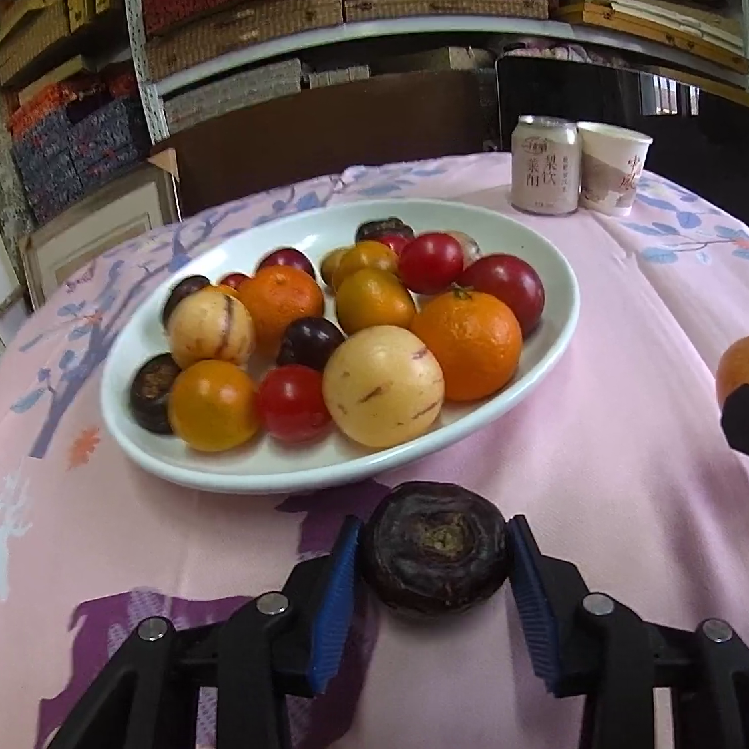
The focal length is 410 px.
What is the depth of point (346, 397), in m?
0.129
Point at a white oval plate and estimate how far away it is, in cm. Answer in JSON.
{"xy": [307, 477], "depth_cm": 11.3}
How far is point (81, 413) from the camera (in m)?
0.195
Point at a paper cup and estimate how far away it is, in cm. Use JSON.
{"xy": [614, 167], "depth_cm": 28.5}
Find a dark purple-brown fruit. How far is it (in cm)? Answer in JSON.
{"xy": [437, 551], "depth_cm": 10.7}
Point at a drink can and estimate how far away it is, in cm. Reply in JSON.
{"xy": [545, 163], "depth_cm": 29.0}
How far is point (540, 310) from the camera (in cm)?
17.3
